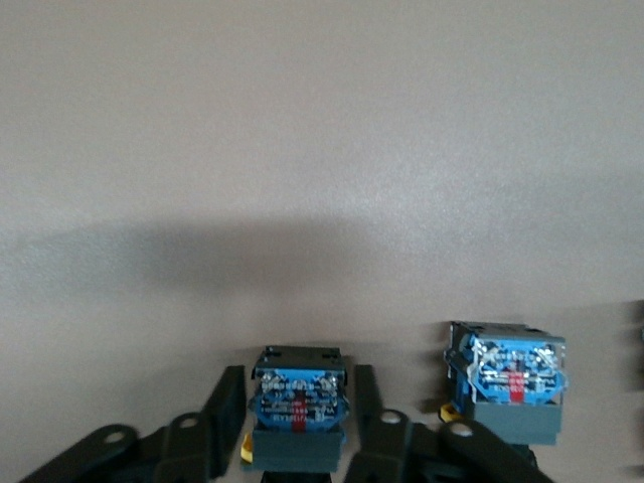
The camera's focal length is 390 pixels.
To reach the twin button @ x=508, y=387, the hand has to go right.
